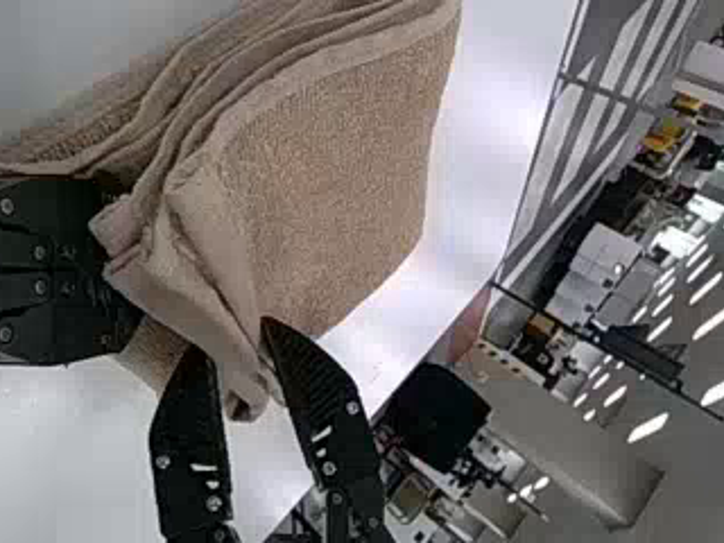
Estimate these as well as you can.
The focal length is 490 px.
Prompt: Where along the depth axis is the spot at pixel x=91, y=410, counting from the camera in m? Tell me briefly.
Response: That's 0.239 metres.

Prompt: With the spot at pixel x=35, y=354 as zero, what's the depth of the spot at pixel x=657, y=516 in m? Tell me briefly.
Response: Roughly 4.316 metres farther from the camera.

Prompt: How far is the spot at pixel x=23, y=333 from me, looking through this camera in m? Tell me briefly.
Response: Approximately 0.123 metres.

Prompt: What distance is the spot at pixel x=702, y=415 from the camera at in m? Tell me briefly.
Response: Estimated at 5.048 metres.

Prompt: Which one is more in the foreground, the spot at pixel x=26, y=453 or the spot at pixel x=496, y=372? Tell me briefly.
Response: That would be the spot at pixel x=26, y=453.

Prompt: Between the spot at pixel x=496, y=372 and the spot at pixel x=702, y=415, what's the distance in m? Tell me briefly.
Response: Estimated: 2.053 metres.

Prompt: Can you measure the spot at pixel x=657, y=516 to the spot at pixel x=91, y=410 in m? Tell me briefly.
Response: Looks like 5.390 metres.

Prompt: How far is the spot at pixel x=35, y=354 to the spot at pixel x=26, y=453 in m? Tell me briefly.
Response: I get 0.130 metres.

